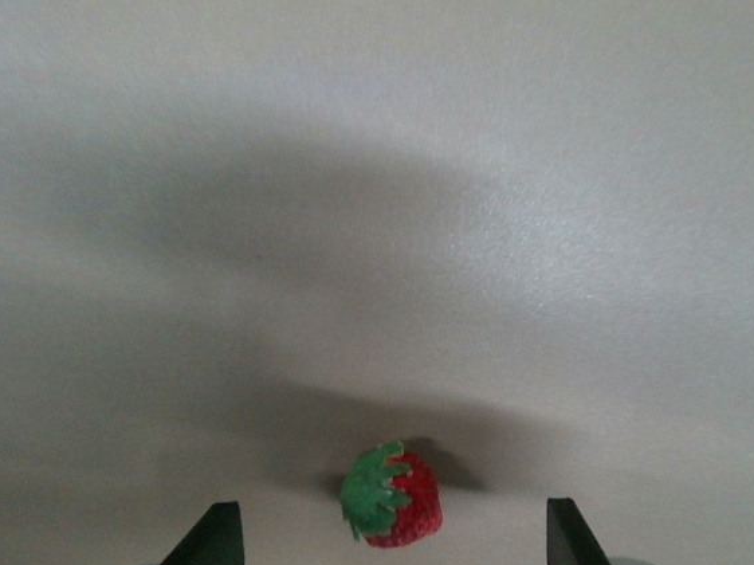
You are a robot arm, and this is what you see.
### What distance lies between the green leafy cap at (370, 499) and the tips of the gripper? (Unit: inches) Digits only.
0.4

